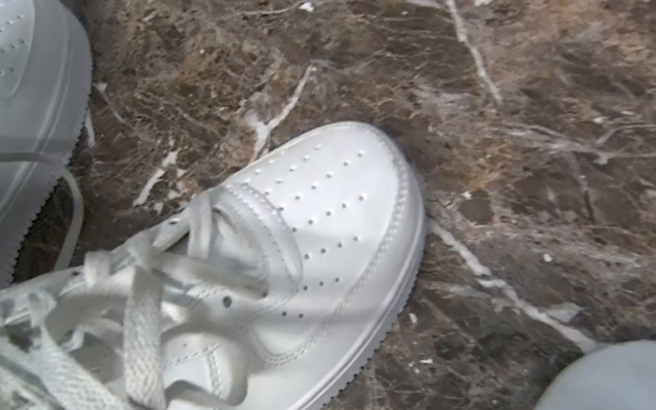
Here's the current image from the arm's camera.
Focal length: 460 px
Of the surface at (174, 10) and the surface at (95, 244), which has the smaller depth?

the surface at (95, 244)

Of the surface at (137, 189) and the surface at (104, 52), which has the smaller depth?

the surface at (137, 189)

Does the surface at (458, 194) sit beyond the 0.35 meters mark from the camera? (Y/N)

N

